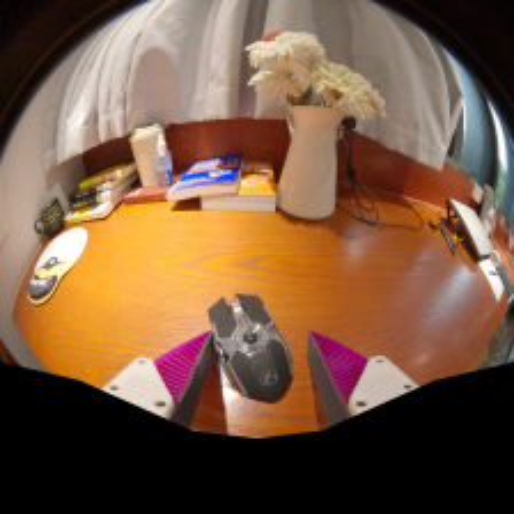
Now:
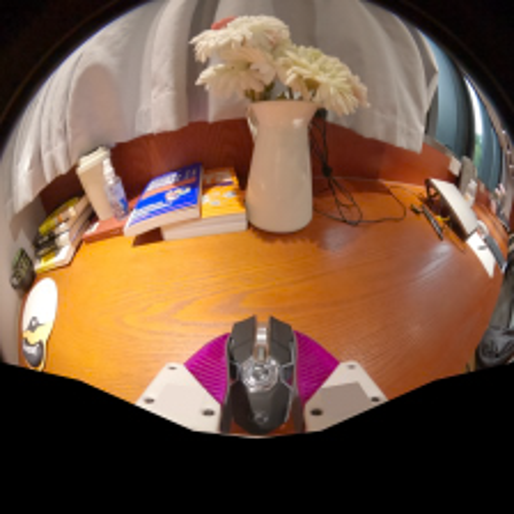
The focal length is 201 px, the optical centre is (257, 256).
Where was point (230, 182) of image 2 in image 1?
[266, 173]
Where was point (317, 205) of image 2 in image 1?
[341, 204]
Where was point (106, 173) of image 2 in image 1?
[159, 145]
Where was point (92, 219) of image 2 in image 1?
[136, 185]
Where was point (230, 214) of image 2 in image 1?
[263, 195]
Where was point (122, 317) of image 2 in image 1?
[150, 261]
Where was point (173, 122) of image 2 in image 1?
[225, 113]
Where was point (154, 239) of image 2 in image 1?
[193, 207]
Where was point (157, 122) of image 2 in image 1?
[211, 111]
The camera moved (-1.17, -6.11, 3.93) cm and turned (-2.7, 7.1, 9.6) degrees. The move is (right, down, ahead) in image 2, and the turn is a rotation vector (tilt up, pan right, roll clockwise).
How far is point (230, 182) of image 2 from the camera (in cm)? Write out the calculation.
Match in image 1: (266, 173)
Lens distortion: too large to triangulate
Depth by eye ≈ 40.4 cm
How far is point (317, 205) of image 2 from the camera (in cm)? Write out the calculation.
Match in image 1: (341, 204)
Lens distortion: too large to triangulate
Depth by eye ≈ 41.8 cm
